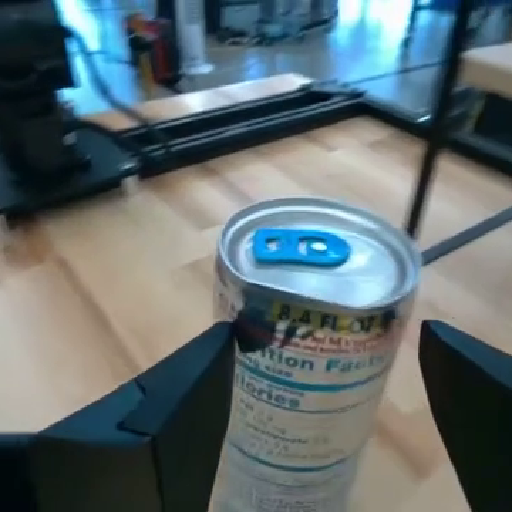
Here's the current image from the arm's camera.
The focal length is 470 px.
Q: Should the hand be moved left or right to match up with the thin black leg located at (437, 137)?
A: right
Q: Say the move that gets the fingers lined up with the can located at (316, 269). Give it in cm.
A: left 0.4, then up 1.4
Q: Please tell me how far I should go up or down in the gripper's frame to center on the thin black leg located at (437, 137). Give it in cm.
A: up 2.8
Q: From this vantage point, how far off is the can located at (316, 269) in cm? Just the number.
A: 11.2
